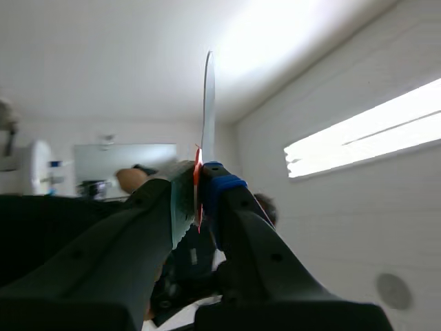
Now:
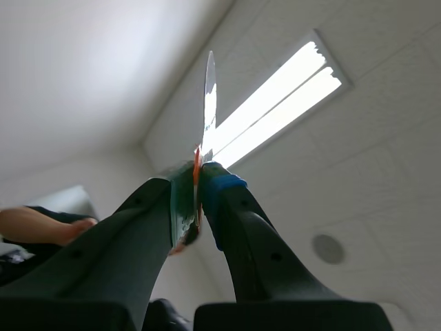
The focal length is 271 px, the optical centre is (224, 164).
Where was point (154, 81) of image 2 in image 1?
[272, 71]
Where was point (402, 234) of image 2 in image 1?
out of view
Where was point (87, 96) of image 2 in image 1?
[212, 69]
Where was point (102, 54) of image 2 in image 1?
[241, 36]
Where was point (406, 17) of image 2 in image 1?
out of view
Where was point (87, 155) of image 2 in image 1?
[188, 120]
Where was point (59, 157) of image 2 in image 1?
[167, 114]
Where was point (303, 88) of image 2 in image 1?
[427, 120]
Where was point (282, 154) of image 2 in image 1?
[376, 178]
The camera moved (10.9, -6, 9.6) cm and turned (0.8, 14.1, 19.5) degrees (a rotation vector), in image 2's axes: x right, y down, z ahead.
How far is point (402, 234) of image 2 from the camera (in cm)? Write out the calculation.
Same point in image 1: out of view, so can't triangulate
Depth by eye ≈ 113.2 cm
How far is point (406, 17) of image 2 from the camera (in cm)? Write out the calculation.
Same point in image 1: out of view, so can't triangulate
Depth by eye ≈ 89.7 cm
